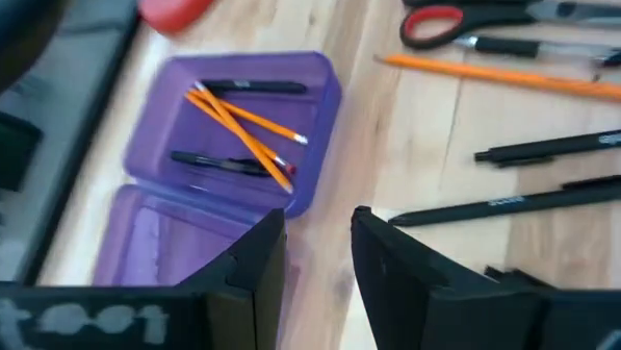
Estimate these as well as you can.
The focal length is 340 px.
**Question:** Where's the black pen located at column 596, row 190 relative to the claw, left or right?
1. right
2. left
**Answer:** 1

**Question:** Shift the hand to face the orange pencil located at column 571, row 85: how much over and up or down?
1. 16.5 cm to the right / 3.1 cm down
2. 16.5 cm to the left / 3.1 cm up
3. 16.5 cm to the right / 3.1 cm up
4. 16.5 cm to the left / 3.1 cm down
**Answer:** 3

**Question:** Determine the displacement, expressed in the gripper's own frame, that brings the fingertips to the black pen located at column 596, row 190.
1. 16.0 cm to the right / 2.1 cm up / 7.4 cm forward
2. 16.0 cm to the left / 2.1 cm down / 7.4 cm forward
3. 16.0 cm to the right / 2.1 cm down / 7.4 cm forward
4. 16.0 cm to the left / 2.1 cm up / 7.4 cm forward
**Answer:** 3

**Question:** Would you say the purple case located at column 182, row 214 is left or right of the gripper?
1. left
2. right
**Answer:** 1

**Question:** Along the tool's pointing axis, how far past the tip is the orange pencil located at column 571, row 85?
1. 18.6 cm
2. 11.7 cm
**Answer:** 2

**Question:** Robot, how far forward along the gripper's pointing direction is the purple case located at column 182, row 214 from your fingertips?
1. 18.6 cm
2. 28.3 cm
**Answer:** 1

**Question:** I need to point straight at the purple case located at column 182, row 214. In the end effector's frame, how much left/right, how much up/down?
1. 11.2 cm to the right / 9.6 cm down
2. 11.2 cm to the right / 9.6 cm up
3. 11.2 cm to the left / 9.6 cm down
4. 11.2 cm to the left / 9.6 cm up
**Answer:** 3

